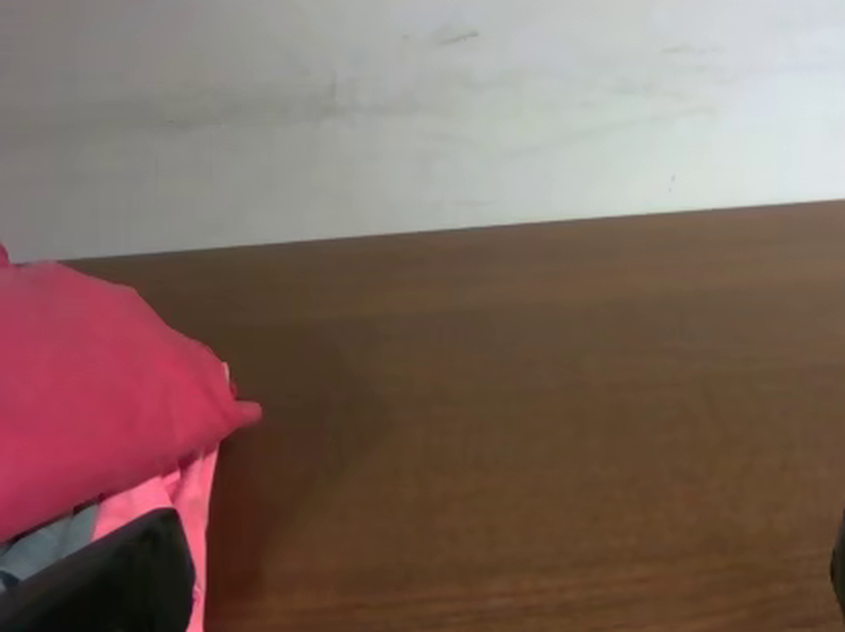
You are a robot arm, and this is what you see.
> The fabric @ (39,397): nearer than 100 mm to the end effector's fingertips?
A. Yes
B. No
B.
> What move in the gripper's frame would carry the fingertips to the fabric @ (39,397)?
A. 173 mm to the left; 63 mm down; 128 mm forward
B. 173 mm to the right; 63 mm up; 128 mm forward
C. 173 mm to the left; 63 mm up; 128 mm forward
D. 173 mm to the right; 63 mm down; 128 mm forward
A.
